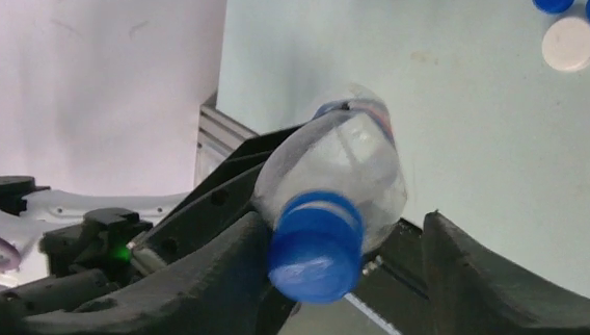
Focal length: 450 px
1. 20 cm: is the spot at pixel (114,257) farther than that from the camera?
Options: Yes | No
Yes
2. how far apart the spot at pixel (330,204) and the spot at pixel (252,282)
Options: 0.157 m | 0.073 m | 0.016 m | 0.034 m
0.034 m
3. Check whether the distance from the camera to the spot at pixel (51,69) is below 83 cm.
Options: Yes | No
Yes
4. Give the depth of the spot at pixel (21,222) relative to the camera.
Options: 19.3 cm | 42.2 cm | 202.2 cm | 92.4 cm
42.2 cm
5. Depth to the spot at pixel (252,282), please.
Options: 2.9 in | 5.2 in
5.2 in
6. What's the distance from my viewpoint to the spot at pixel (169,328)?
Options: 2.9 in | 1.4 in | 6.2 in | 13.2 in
2.9 in
